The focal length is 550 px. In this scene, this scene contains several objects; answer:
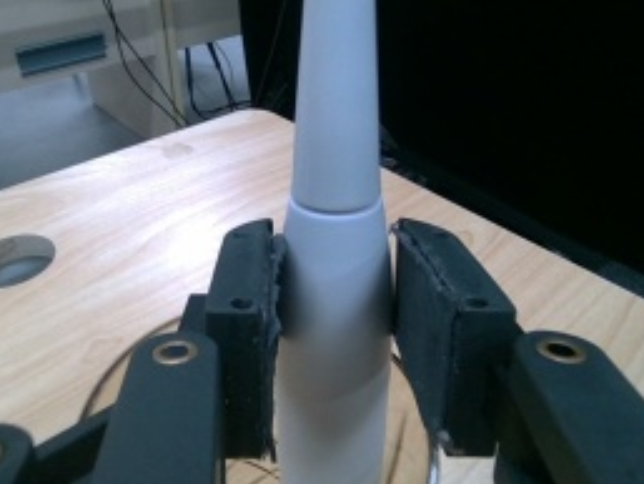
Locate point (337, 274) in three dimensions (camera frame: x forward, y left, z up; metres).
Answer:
(0.096, -0.002, -0.006)

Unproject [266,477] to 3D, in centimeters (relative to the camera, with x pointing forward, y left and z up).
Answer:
(20.0, 2.1, -8.7)

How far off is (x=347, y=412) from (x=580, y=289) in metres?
0.239

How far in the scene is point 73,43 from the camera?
1238mm

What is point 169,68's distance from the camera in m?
1.435

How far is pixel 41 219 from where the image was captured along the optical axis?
1.112 feet

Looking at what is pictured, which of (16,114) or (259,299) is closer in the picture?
(259,299)

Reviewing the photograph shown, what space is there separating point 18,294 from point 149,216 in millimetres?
92

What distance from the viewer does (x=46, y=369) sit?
9.63 inches

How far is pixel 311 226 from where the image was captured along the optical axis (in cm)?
9.4

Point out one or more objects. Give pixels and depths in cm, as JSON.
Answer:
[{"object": "toothbrush", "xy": [332, 262], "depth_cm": 9.5}]

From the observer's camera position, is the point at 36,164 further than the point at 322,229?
Yes

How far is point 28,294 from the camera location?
284 millimetres

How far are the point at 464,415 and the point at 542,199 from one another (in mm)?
1204

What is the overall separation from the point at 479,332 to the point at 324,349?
3.4cm

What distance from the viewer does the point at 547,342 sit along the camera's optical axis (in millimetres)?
73

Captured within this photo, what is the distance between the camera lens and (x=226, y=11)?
147.9 cm

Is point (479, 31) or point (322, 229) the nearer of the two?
point (322, 229)
